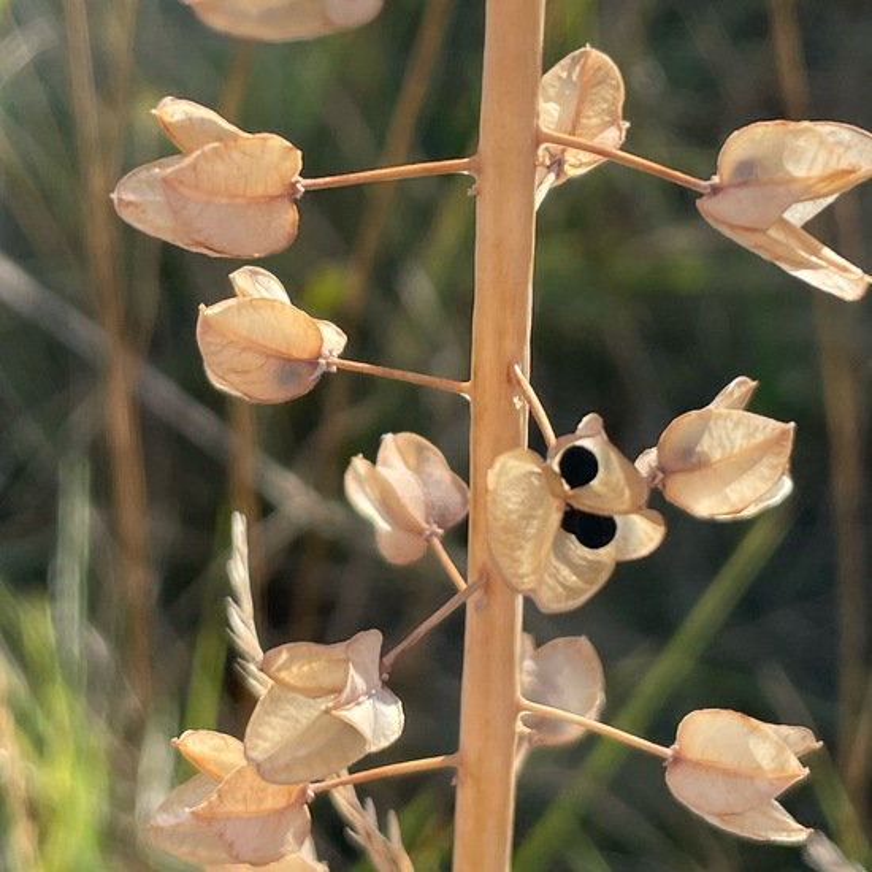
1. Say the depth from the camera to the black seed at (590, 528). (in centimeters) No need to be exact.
~17 cm
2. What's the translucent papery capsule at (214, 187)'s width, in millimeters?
~11 mm
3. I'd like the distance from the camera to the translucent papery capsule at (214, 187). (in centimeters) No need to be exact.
~18 cm
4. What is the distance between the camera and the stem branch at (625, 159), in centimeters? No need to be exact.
~18 cm
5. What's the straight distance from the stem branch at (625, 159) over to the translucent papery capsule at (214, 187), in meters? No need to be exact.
~0.04 m
